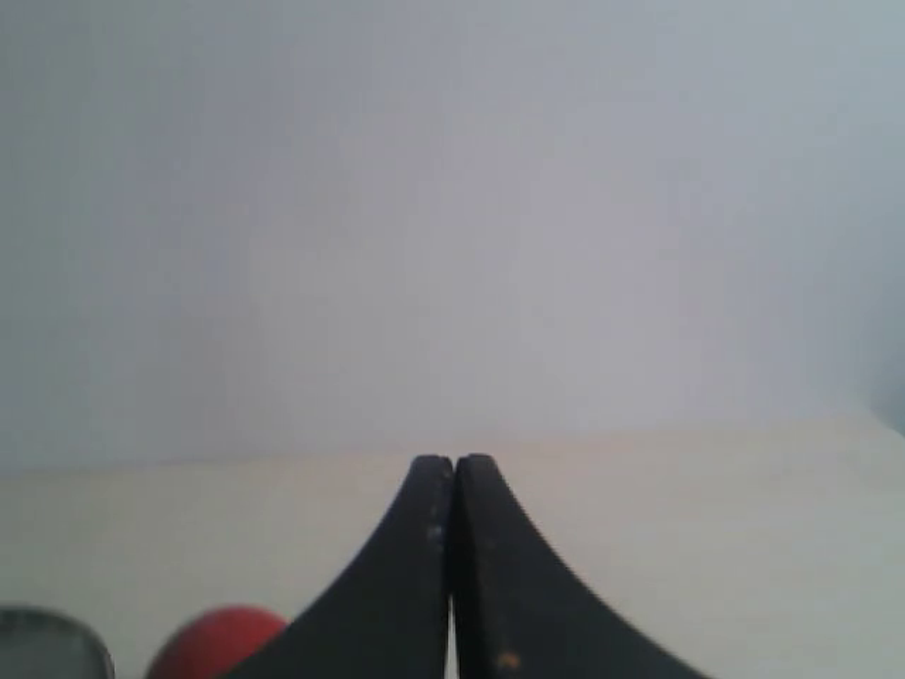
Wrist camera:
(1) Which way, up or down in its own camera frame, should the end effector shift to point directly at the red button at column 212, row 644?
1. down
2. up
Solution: 1. down
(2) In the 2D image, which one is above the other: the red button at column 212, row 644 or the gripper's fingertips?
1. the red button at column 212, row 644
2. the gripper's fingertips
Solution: 2. the gripper's fingertips
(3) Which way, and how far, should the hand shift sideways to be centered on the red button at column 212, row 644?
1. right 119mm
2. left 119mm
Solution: 2. left 119mm
